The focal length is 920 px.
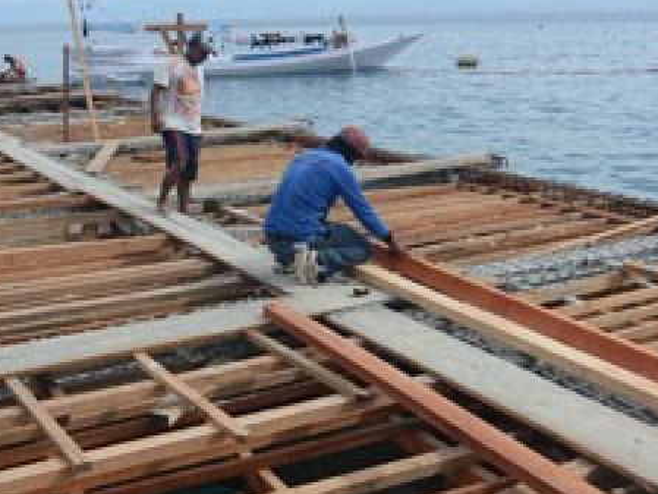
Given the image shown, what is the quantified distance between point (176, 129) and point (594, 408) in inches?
228

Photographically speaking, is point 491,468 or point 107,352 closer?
point 491,468

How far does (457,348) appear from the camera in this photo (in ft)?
20.9

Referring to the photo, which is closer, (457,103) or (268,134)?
(268,134)

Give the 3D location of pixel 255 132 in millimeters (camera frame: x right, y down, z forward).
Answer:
(-1374, -2073, 16795)

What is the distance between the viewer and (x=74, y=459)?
4665mm

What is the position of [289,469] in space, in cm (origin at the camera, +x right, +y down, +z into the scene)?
(-36, 195, 795)

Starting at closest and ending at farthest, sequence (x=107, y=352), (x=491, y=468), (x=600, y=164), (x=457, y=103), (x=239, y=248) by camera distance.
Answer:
(x=491, y=468), (x=107, y=352), (x=239, y=248), (x=600, y=164), (x=457, y=103)

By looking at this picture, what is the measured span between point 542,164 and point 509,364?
23163mm

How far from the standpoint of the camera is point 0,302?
7438 millimetres

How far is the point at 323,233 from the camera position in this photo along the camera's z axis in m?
7.65

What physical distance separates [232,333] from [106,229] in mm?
4263

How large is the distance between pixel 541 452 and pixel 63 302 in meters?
3.98

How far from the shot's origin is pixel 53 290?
7685mm

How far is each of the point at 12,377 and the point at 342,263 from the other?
3.00m

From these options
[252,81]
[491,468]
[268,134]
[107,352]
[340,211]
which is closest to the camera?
[491,468]

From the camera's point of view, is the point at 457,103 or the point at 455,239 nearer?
the point at 455,239

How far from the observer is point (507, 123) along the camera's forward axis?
3917 centimetres

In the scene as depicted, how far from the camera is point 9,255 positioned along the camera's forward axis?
8547 millimetres

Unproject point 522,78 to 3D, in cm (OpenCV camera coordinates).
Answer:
(1232, -1086, 6179)

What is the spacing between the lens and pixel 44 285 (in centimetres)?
766

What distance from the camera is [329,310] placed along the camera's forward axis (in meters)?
7.04

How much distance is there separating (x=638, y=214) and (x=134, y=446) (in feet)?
25.4
